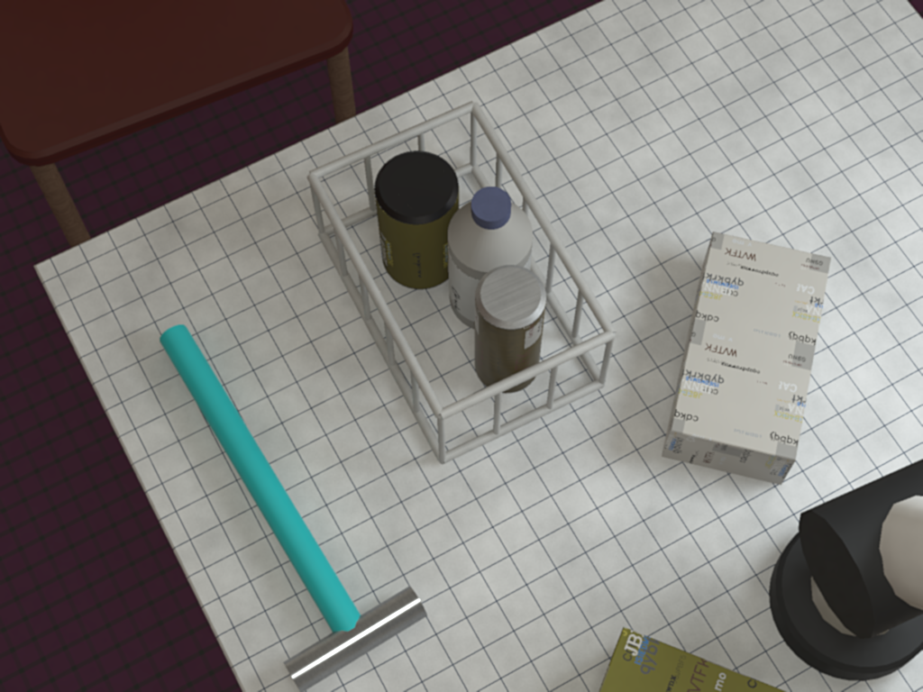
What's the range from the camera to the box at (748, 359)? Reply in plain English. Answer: The box at (748, 359) has a depth from the camera of 117.3 cm.
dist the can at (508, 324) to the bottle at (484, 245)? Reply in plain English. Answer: The estimated distance from the bottle at (484, 245) to the can at (508, 324) is 7.0 cm.
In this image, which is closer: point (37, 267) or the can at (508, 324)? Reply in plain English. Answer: Between point (37, 267) and the can at (508, 324), the one closer to the camera is the can at (508, 324).
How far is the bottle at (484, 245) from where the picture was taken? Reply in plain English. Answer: The distance between the lens and the bottle at (484, 245) is 113.7 cm.
